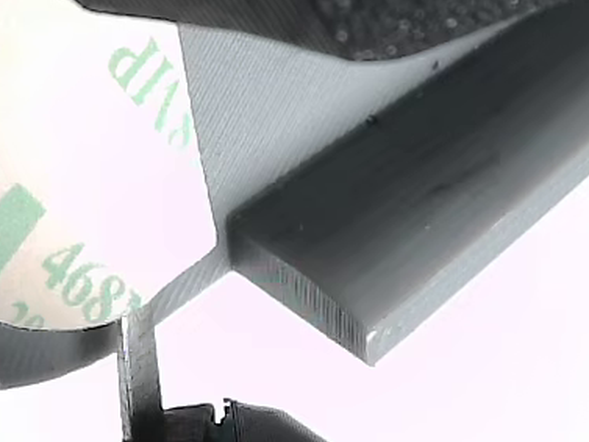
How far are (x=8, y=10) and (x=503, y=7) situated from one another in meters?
0.040

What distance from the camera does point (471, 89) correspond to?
0.136 metres

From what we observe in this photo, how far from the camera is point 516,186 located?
0.125 m

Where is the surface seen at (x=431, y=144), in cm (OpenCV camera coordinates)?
(1.6, -0.9, 12.9)

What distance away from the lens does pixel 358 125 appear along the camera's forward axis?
13.0 centimetres

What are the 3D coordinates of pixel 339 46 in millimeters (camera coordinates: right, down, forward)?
(3, -11, 66)

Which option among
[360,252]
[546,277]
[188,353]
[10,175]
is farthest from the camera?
[546,277]

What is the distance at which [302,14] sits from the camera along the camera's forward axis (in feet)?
0.206

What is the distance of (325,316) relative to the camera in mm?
115

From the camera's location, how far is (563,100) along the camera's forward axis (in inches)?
5.32

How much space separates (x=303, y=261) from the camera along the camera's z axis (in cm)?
11.5

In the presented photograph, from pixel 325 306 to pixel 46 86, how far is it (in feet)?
0.132

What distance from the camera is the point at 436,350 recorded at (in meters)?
0.314

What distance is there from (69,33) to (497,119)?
2.43 inches

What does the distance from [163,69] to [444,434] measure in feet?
0.908

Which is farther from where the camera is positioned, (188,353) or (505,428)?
(505,428)

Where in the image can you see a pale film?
[7, 146]

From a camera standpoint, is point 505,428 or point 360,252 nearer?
point 360,252
